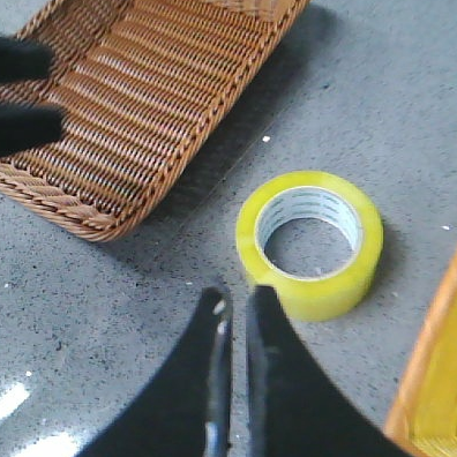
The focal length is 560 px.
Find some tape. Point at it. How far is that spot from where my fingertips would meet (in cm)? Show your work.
Where the fingertips would meet: pixel (235, 327), depth ≈ 11.7 cm
Tape: pixel (302, 194), depth ≈ 46.1 cm
Forward = object depth − fingertip depth = 46.1 − 11.7 = 34.4 cm
Right of the fingertips ≈ 5.7 cm
Down from the fingertips ≈ -1.5 cm
Distance = √(forward² + right² + down²) = √(34.4² + 5.7² + (-1.5)²) = 34.9 cm
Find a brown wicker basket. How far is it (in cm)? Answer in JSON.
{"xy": [162, 30], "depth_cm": 61.7}
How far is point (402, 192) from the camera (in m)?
0.490
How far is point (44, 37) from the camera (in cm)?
57.0
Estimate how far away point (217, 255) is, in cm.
48.0
